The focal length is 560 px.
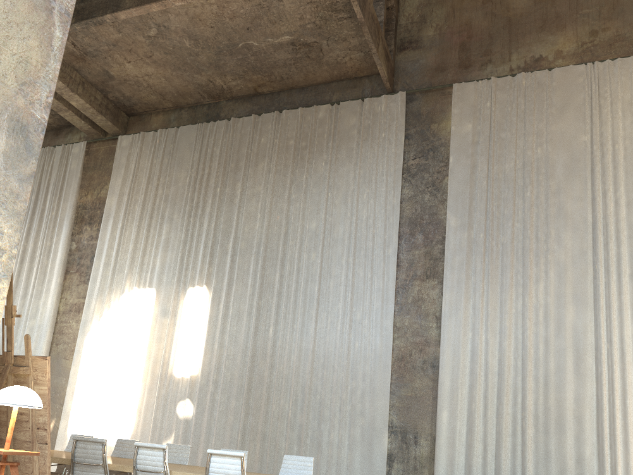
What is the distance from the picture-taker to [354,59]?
12624 millimetres

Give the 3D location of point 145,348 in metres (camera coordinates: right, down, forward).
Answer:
(-3.85, 2.50, 12.31)

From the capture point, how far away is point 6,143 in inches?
134

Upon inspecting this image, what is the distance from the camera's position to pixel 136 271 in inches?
519

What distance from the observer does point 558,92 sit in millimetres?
11065

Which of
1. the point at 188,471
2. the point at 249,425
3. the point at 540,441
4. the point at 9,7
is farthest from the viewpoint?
the point at 249,425

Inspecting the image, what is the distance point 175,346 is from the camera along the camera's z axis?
12.1 m

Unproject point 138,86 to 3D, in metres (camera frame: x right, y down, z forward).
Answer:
(-4.36, -3.65, 14.27)

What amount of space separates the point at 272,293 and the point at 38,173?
844 centimetres

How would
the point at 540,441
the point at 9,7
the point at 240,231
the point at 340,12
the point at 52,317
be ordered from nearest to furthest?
1. the point at 9,7
2. the point at 540,441
3. the point at 340,12
4. the point at 240,231
5. the point at 52,317

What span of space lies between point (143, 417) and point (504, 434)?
745cm

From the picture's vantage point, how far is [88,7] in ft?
38.1

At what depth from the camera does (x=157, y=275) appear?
13.0 m

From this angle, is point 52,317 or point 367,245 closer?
point 367,245

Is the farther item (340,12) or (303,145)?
(303,145)

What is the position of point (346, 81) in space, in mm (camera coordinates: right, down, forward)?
(678, -3520, 13266)

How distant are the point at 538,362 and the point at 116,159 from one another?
1137cm

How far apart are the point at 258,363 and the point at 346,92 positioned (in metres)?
6.45

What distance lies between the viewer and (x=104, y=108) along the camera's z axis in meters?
14.7

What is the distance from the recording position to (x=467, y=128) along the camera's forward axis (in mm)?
11477

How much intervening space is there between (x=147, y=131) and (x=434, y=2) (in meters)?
7.62

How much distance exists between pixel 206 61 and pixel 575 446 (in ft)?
35.6

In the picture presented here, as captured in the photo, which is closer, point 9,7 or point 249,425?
point 9,7
